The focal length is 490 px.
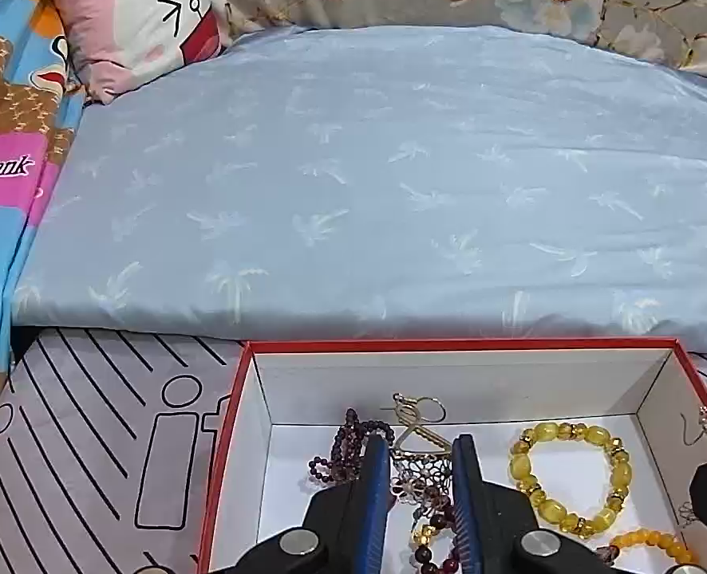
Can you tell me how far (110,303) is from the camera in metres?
0.304

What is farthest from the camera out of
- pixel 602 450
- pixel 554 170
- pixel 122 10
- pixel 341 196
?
pixel 122 10

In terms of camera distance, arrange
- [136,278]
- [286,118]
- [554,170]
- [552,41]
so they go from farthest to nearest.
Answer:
[552,41] → [286,118] → [554,170] → [136,278]

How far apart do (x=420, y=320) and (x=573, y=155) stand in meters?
0.318

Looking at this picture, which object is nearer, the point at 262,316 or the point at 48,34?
the point at 262,316

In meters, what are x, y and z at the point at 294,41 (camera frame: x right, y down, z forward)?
(-0.122, -0.466, 0.847)

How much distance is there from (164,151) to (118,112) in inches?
8.03

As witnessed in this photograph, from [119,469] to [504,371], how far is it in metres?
0.219

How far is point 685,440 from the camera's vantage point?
20.6 centimetres

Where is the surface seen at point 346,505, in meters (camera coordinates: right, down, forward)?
(-0.002, 0.043, 0.091)

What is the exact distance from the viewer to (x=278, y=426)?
10.44 inches

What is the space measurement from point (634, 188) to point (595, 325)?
23.6 cm

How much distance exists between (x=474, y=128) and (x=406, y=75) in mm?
229

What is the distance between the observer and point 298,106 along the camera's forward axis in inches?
22.55

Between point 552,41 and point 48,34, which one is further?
point 552,41

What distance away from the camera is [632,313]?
0.926ft

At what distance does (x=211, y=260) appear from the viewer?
0.331 meters

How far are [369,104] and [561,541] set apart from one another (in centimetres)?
57.6

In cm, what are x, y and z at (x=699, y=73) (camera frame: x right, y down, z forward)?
(73.8, -49.5, 81.0)

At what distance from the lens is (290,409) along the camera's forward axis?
256mm

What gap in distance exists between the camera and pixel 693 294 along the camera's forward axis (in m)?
0.296

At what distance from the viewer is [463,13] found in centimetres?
87.2

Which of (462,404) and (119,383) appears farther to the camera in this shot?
(119,383)
